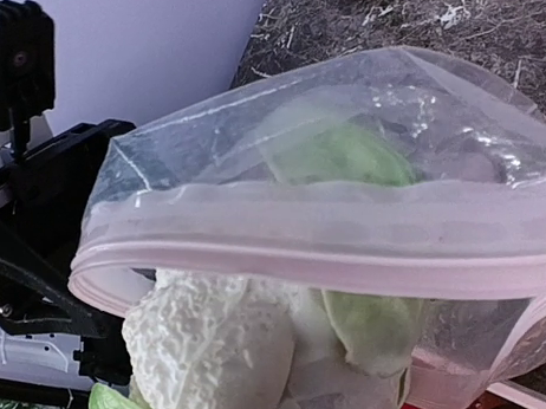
**Question:** If I drew a straight line from the point at x=508, y=12 to the point at x=24, y=393, how long would it be (mm)? Roughly is fine. Don't use digits.
**Answer:** nine hundred eighteen millimetres

**Question:** Work out how far the point at x=427, y=246 is from the camera's viewpoint. Use mm. Roughly is fine. Don't use digits.
**Answer:** seventy-six millimetres

**Question:** Does the point at x=344, y=346 lie farther from the camera than the point at x=21, y=311? True or false?
**Answer:** false

**Question:** In the actual world, the point at x=43, y=98 is how far from the point at x=21, y=311 (mm)? Roughly is fine. Don't use digits.
**Answer:** ninety-eight millimetres

**Question:** From where this photo was taken, how far away is the point at x=541, y=4 (mm)? Roughly is fine. Don't use digits.
**Answer:** two hundred sixty millimetres

**Question:** What depth does the camera see the point at x=43, y=98 at (mm)? Roughly is fine. Don't use digits.
**Answer:** one hundred fifty-seven millimetres

